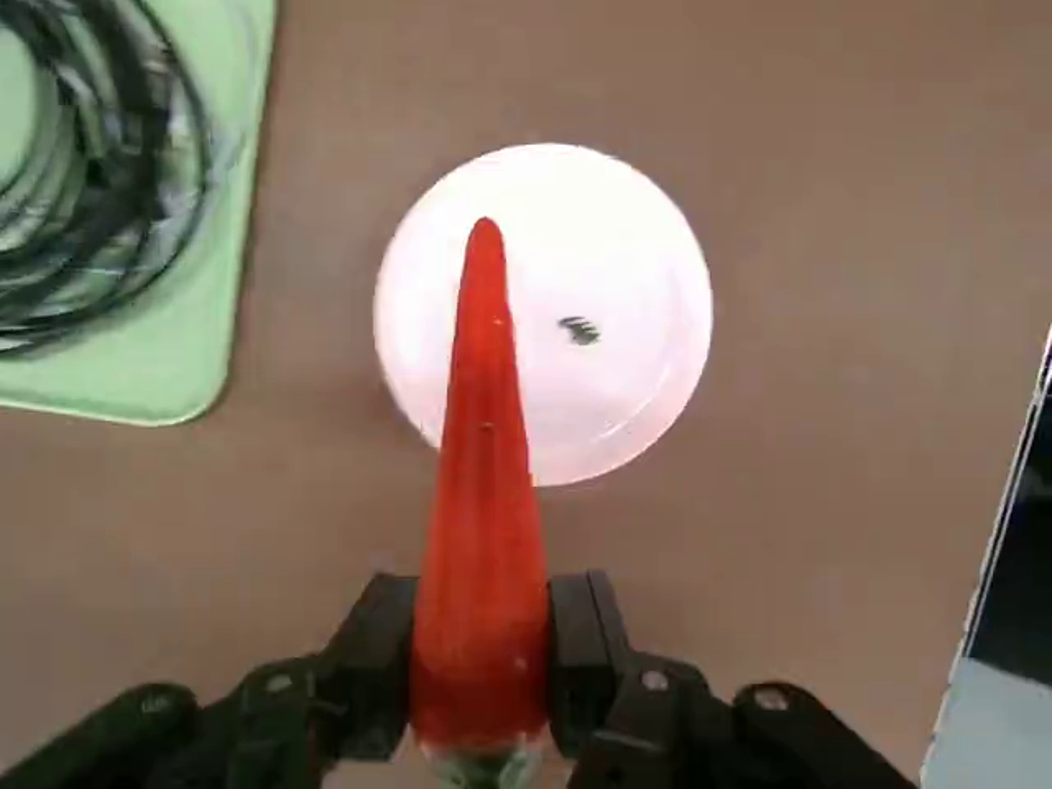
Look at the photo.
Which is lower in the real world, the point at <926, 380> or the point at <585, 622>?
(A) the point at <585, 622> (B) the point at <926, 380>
B
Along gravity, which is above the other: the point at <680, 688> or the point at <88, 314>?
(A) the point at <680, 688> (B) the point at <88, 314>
A
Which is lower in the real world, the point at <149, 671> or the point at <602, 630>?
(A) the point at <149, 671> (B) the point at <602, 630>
A
